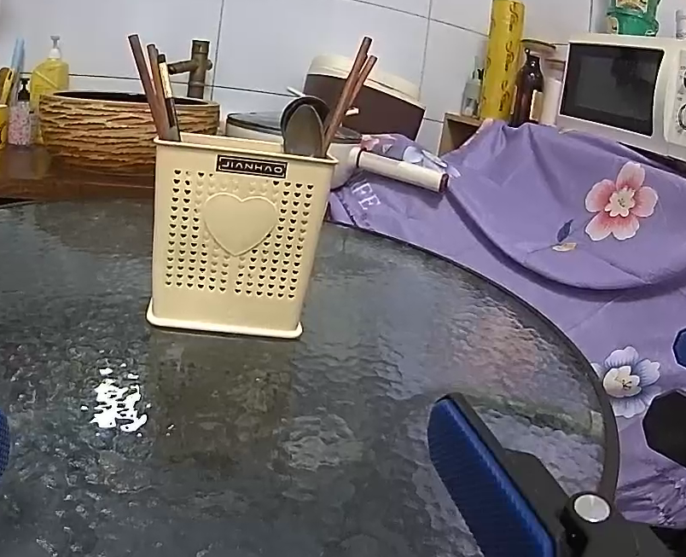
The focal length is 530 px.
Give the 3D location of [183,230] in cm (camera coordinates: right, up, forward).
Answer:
(-12.3, 3.7, 39.3)

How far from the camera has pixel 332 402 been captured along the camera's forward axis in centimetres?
37.5

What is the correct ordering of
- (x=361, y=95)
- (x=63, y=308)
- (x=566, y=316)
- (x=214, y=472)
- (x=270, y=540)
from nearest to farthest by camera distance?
(x=270, y=540)
(x=214, y=472)
(x=63, y=308)
(x=566, y=316)
(x=361, y=95)

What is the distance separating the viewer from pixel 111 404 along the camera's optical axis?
307mm

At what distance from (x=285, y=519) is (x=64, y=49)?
1284 mm

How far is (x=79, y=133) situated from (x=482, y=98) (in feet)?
3.487

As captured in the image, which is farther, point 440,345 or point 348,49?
point 348,49

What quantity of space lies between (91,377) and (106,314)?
105mm

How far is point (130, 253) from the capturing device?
1.844ft

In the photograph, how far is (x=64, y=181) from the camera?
817mm

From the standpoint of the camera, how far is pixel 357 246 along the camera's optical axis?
2.468 ft

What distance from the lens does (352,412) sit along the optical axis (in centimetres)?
36.7

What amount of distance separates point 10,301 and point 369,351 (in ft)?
1.059

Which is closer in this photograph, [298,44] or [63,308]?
[63,308]

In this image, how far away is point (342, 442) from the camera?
1.089ft

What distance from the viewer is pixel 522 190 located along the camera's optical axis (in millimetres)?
1097

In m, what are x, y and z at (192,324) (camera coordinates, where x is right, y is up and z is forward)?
(-0.125, -0.039, 0.425)

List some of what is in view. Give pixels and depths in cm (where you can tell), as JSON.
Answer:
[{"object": "purple floral cloth", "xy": [648, 223], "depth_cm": 81.9}, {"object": "cream perforated utensil holder", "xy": [235, 236], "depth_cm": 40.3}, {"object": "round glass table", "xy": [17, 360]}, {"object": "microwave", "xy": [640, 87], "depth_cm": 94.2}]
